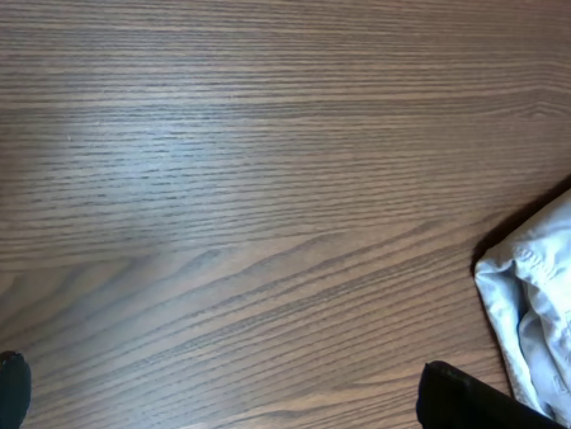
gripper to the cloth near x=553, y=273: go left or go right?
right
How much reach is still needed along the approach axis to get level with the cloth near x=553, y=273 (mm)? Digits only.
209
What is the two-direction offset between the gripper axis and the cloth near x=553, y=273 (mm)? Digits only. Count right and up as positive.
[262, -103]
